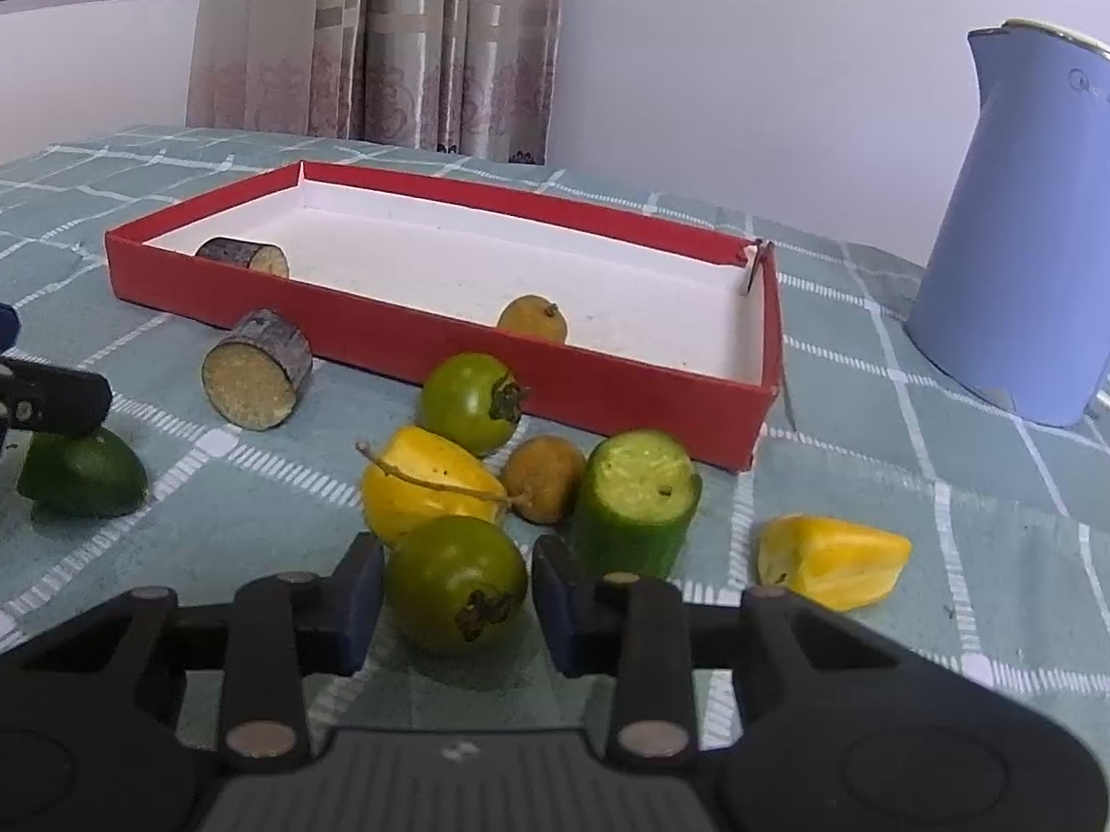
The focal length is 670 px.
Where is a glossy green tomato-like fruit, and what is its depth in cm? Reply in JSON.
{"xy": [457, 591], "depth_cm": 14.4}
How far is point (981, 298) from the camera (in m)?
0.300
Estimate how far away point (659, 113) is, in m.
1.159
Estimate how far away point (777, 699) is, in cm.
6.3
